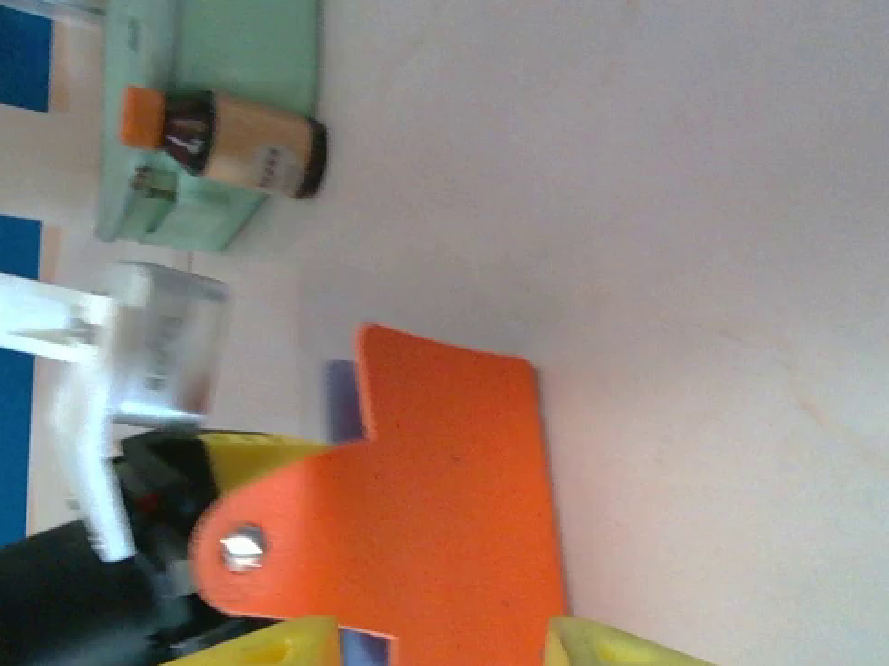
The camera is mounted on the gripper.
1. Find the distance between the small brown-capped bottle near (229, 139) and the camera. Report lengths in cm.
35.6cm
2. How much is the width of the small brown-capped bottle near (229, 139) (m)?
0.042m
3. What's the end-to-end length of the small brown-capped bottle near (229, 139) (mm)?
100mm
